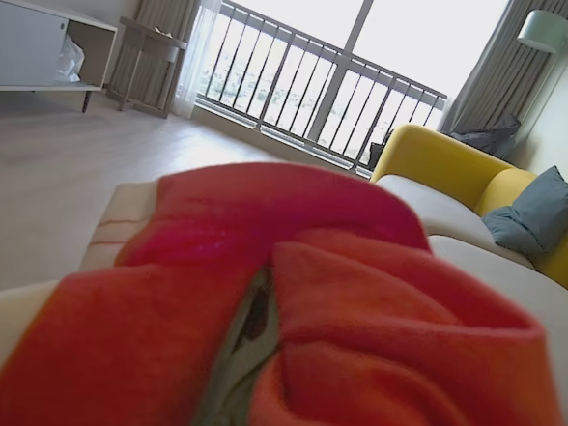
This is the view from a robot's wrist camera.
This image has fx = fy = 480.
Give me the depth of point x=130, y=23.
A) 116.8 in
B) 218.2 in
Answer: A)
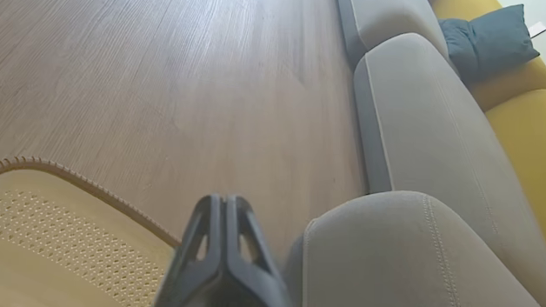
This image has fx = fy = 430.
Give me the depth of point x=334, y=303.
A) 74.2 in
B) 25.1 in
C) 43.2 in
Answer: B)
